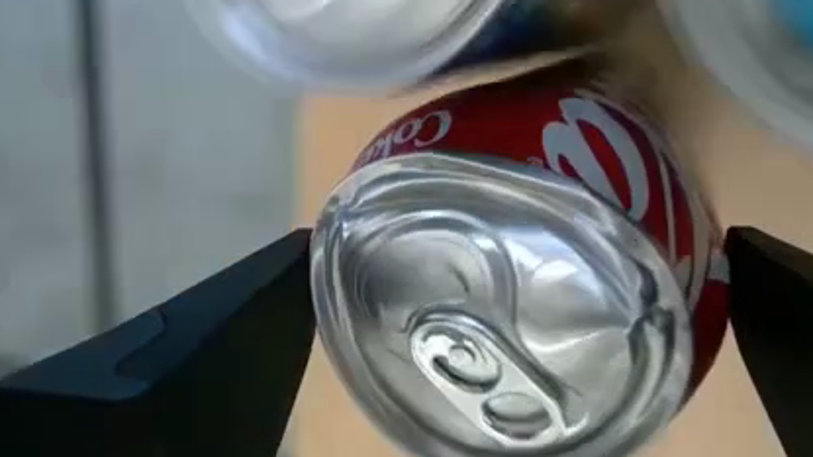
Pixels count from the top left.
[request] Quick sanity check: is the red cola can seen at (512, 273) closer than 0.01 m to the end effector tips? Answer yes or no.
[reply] No
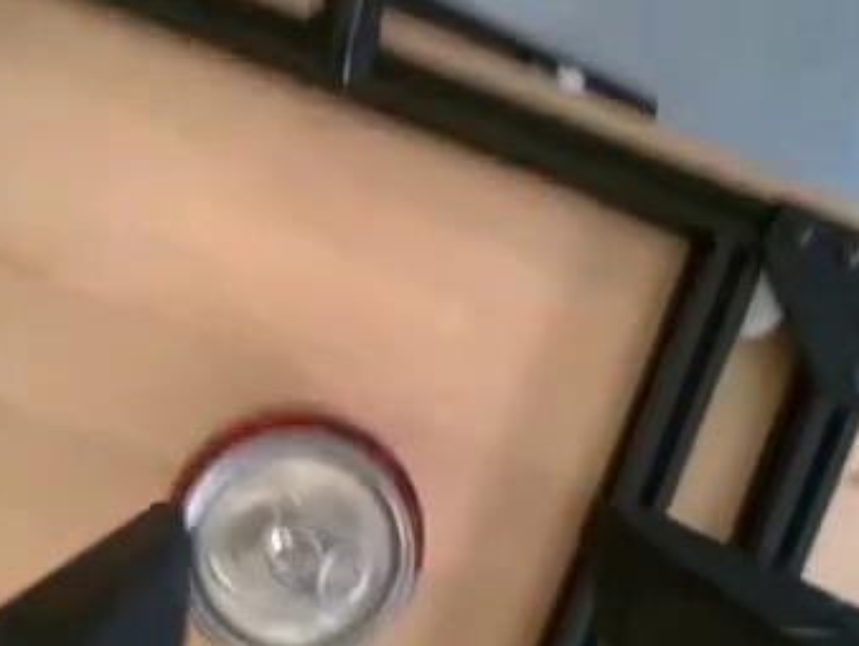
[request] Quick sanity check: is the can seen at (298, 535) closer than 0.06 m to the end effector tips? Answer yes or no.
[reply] No
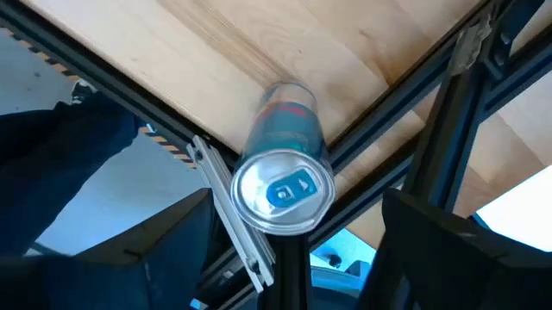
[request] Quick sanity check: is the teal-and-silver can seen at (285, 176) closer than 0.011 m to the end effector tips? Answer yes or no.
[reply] No
